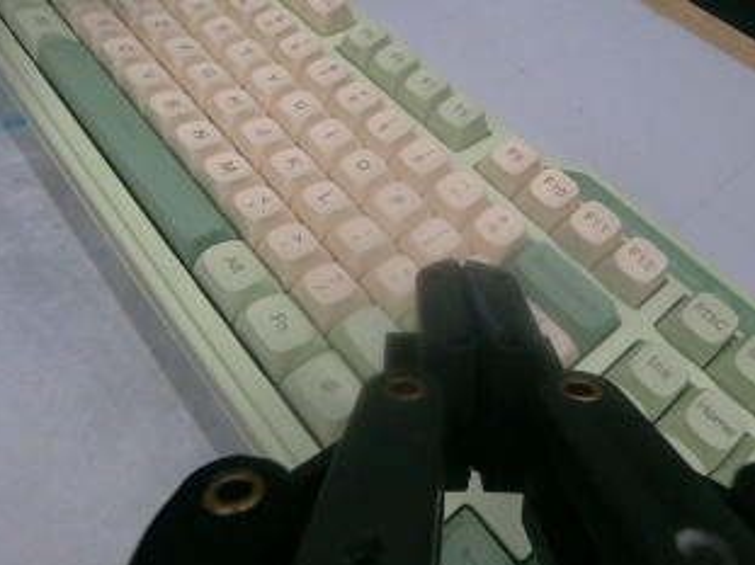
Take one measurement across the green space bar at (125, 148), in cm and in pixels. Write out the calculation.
Physical span: about 1.7 cm
Edge pixels: (109, 162), (151, 129)
Span in pixels = sqrt((151 - 109)^2 + (162 - 129)^2) = 53 px
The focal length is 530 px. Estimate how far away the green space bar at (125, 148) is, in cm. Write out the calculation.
Distance = focal length * physical span / span in pixels = 530 * 1.7 / 53 = 17.0 cm
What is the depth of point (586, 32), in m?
0.334
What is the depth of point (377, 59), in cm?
21.0
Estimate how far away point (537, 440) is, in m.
0.074
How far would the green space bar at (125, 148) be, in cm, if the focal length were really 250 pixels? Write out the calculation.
Distance = focal length * physical span / span in pixels = 250 * 1.7 / 53 = 8.0 cm
